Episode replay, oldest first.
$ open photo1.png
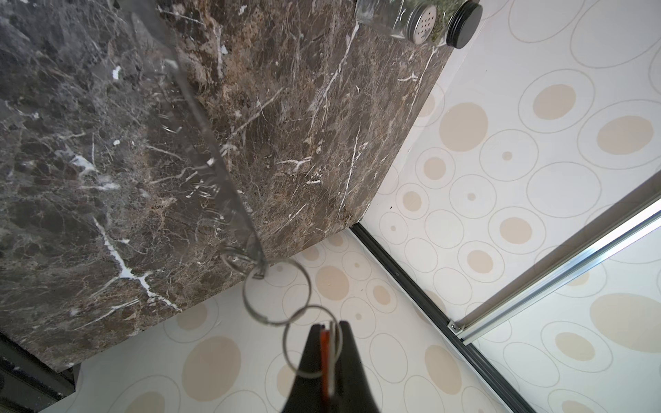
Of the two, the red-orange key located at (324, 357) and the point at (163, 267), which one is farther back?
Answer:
point at (163, 267)
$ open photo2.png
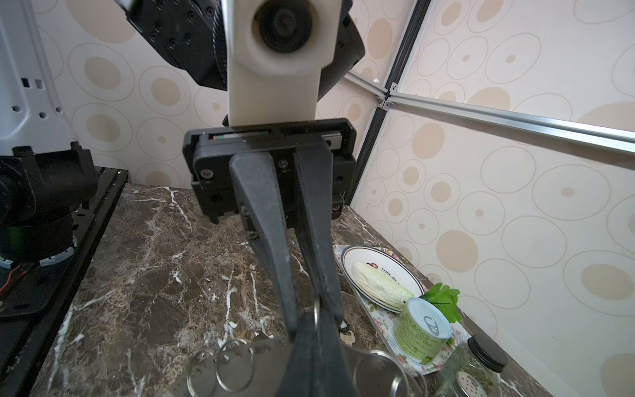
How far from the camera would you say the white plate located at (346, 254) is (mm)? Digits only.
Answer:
542
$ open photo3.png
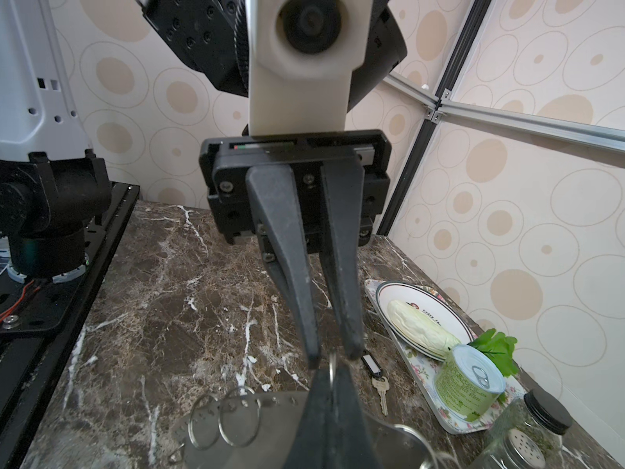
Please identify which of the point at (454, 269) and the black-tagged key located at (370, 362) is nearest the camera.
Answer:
black-tagged key located at (370, 362)
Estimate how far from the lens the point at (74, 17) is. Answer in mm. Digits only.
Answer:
483
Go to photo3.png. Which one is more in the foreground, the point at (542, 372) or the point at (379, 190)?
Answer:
point at (379, 190)
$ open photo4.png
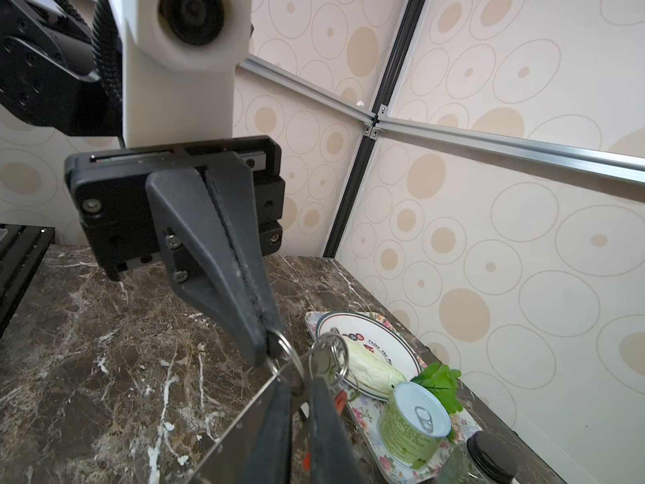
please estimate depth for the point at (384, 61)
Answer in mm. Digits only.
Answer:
776
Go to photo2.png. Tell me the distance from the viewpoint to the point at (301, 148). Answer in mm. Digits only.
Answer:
121
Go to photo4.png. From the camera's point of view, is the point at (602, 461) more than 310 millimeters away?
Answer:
yes
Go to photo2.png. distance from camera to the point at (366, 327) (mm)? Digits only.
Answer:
394
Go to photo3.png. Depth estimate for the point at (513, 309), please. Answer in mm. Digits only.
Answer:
557
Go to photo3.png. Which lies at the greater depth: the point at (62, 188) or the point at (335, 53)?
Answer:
point at (62, 188)
